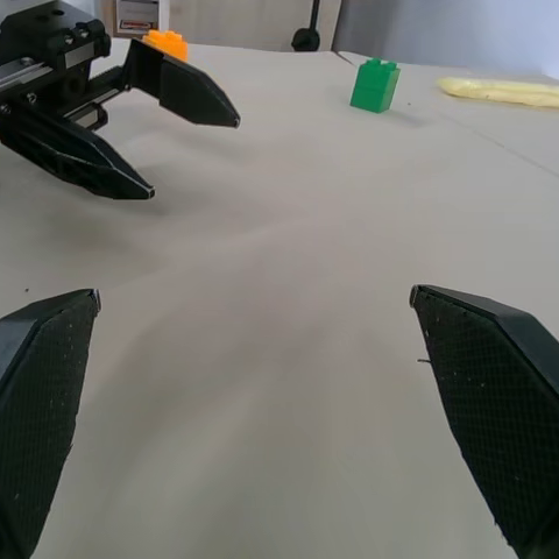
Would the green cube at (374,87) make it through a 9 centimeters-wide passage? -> Yes.
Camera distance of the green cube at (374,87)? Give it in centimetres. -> 42.9
